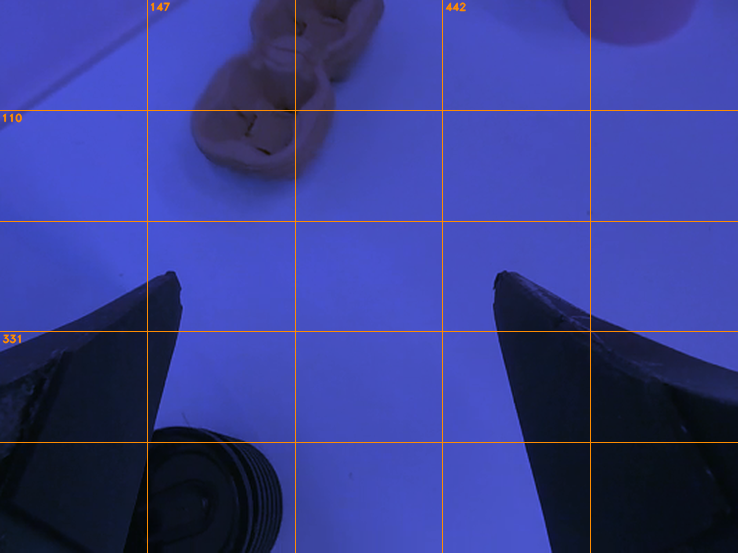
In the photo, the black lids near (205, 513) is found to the left of the gripper.
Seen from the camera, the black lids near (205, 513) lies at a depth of 30 cm.
